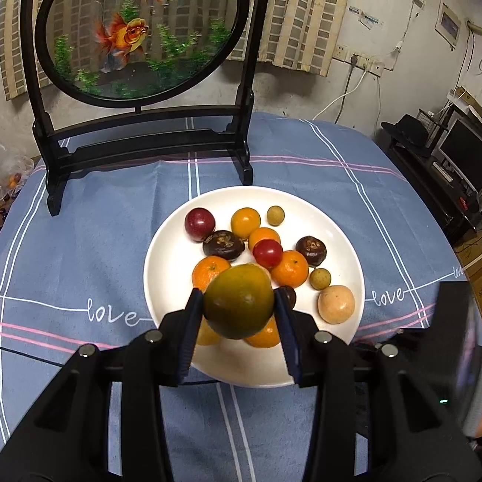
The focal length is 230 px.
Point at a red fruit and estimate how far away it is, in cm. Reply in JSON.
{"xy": [199, 223], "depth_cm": 26.2}
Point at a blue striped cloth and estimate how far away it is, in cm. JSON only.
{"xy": [61, 285], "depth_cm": 21.8}
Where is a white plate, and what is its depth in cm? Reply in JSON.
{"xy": [234, 362], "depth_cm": 19.6}
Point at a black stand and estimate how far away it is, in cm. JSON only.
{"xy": [63, 163], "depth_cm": 29.8}
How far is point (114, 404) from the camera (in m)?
0.15
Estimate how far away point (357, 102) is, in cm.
92.3
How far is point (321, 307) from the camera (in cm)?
22.9
